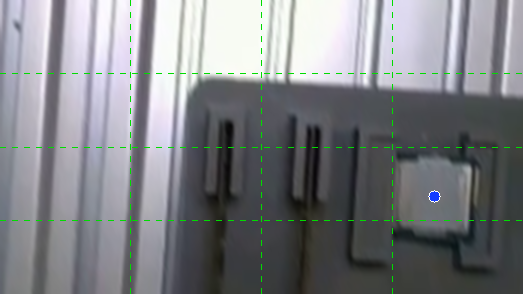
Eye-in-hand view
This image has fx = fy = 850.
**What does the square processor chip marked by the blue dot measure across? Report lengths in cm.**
3.3 cm

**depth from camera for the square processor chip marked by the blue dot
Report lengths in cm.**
36.2 cm

